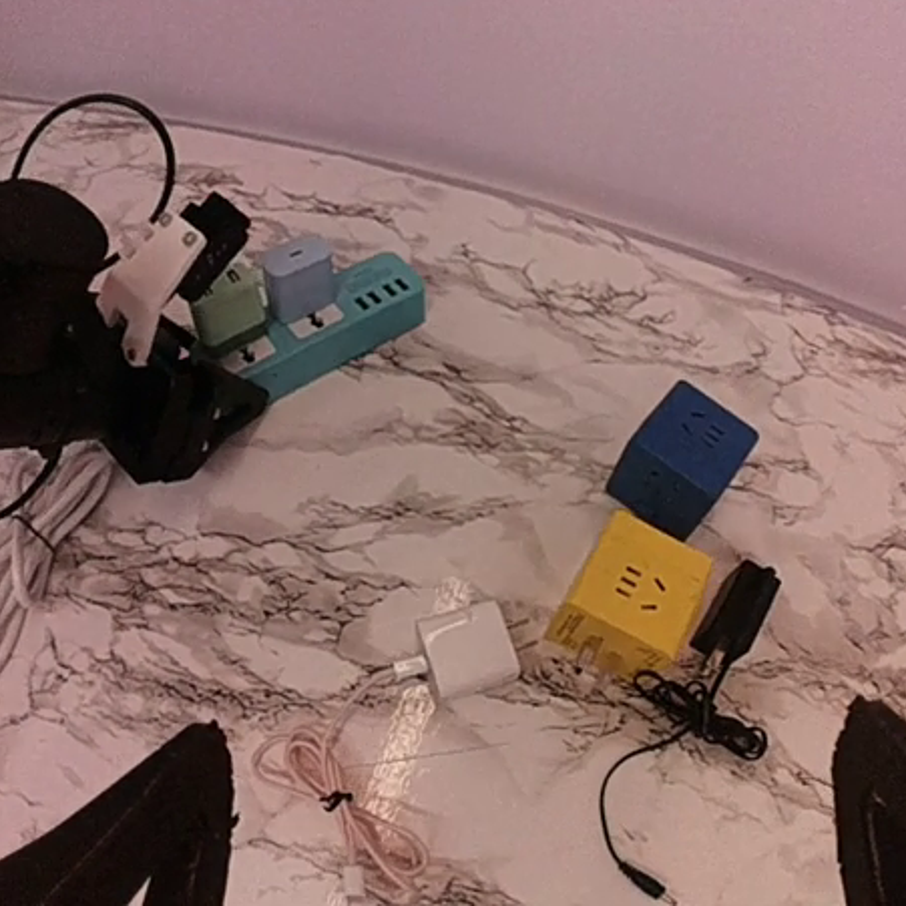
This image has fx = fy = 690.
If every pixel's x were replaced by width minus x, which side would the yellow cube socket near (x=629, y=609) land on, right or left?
left
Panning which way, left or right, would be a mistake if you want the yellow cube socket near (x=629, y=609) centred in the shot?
left
